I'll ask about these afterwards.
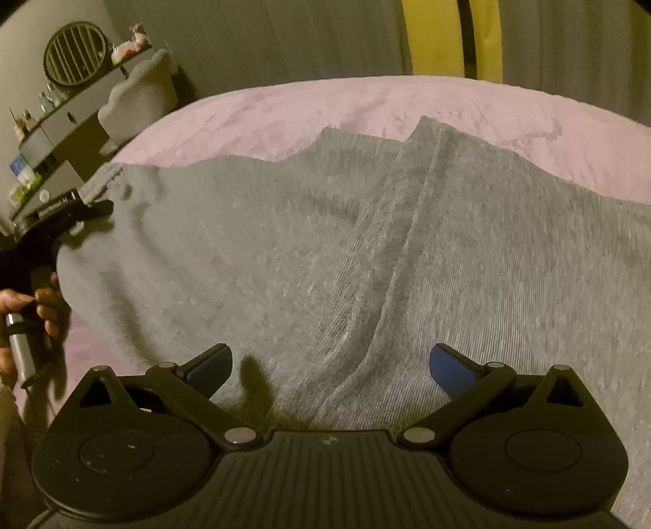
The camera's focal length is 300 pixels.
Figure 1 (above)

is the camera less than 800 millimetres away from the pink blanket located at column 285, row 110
yes
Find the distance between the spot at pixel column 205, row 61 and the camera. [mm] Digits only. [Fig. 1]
1128
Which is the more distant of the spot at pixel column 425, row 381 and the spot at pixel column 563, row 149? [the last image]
spot at pixel column 563, row 149
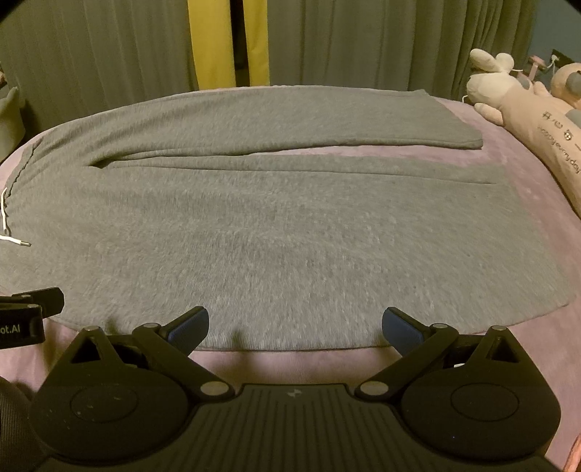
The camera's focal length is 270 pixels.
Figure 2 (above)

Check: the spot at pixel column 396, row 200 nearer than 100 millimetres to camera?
no
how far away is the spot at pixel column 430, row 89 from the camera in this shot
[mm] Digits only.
998
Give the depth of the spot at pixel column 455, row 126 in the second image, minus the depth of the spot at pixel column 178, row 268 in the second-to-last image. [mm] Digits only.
145
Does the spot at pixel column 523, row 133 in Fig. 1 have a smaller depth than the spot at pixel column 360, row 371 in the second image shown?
no
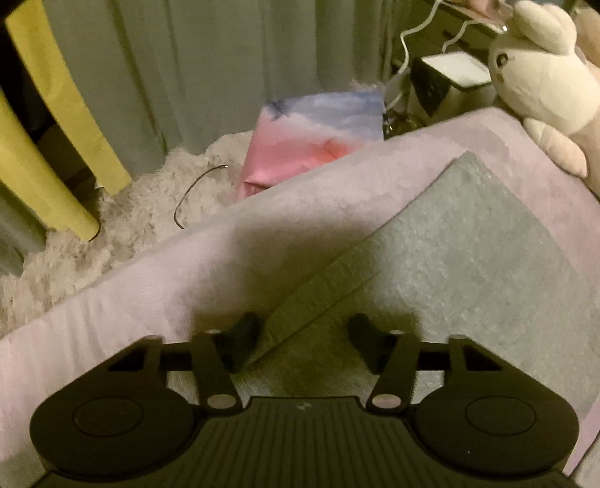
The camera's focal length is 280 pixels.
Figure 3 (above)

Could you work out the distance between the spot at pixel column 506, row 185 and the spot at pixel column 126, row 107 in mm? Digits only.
759
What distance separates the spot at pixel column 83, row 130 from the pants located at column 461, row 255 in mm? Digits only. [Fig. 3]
789
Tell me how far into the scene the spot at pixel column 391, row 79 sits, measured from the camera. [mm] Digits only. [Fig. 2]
1010
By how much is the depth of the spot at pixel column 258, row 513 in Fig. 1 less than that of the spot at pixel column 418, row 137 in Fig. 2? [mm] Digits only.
331
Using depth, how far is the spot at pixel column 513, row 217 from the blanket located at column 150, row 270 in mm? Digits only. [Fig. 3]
302
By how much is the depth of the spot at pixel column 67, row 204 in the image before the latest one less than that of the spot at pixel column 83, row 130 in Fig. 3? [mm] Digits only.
208
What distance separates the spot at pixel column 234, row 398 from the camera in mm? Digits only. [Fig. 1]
173
